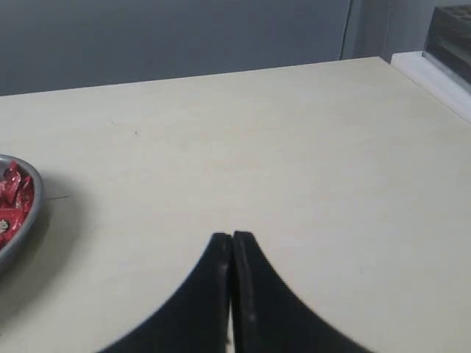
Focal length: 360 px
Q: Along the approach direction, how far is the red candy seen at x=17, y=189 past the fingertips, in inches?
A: roughly 9.4 inches
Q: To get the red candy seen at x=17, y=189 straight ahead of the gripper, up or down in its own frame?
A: down
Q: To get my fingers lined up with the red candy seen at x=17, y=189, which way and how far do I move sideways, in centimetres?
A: left: 21.7 centimetres
